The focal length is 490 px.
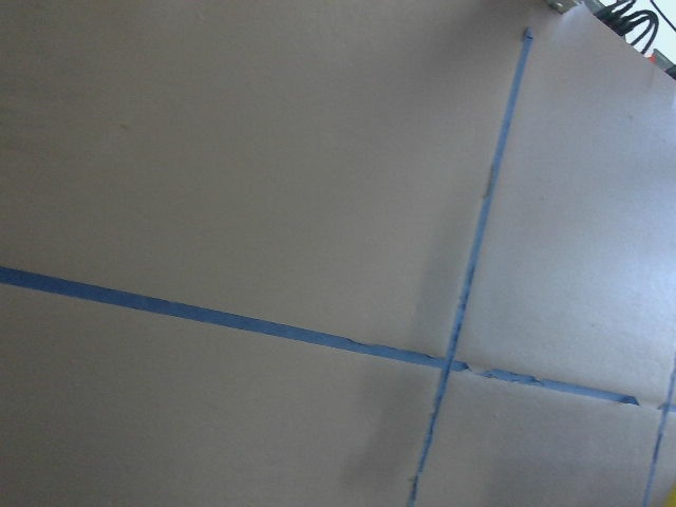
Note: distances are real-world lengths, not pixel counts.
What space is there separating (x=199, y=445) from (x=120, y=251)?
149mm

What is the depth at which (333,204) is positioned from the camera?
15.55 inches

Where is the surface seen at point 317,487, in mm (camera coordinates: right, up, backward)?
(-17, -189, -402)

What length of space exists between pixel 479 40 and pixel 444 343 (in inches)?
11.22

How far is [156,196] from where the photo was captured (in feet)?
1.09

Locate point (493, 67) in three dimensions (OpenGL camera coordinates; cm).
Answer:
(14.8, 18.1, -46.9)

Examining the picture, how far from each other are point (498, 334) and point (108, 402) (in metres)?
0.35

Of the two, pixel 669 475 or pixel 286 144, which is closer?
pixel 286 144

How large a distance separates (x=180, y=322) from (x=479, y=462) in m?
0.33

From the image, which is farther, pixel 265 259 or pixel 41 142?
pixel 265 259

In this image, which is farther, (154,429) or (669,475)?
(669,475)

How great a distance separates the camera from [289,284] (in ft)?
1.25

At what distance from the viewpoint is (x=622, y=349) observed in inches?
23.30

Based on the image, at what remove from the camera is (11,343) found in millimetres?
296

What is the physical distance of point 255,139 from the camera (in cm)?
36.2

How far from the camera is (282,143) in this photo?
37.2cm

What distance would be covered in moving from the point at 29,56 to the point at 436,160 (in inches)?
12.37

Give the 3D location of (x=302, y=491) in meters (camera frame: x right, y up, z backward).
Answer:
(-0.029, -0.190, -0.396)

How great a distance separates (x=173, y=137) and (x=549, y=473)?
51.4cm

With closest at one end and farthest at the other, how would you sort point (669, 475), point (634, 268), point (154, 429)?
point (154, 429), point (634, 268), point (669, 475)

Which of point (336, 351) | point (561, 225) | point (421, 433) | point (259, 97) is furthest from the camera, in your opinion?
point (561, 225)

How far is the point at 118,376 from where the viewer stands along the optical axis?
0.33 meters

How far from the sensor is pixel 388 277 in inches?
16.69
